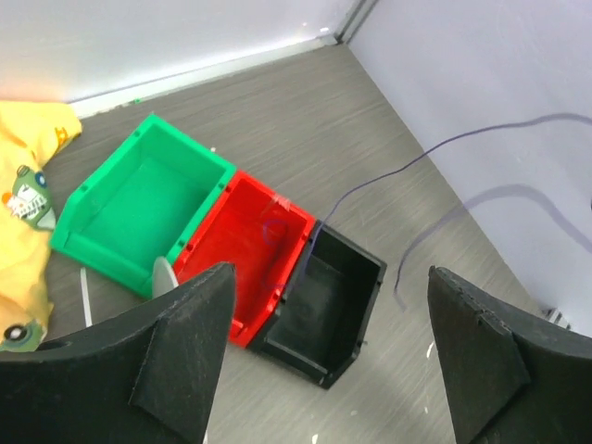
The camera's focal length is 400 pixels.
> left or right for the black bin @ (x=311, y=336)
left
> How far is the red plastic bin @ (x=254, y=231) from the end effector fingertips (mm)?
437mm
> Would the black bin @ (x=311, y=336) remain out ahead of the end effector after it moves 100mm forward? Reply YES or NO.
YES
